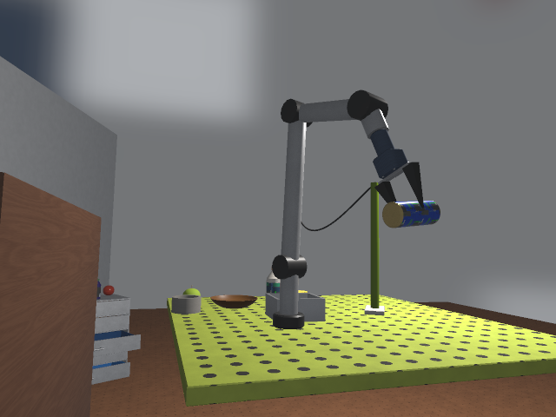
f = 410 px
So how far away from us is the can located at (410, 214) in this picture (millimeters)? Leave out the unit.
821

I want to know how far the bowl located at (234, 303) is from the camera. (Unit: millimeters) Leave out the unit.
1367

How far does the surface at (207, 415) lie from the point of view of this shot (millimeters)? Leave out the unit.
2155

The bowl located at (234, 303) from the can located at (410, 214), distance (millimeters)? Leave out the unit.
750

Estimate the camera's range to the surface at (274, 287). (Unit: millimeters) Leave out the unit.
1470

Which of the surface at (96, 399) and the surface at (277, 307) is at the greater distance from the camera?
surface at (96, 399)

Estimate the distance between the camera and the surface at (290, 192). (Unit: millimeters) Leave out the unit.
1116

